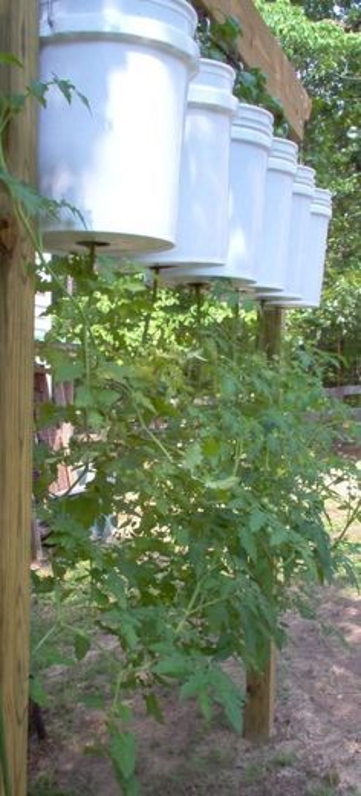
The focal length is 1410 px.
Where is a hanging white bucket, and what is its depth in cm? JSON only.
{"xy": [204, 171], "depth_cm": 260.3}
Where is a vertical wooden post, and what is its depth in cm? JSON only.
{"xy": [266, 677], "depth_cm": 382.8}
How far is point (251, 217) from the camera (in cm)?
291.4
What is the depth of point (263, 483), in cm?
298.2
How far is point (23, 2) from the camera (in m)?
2.160
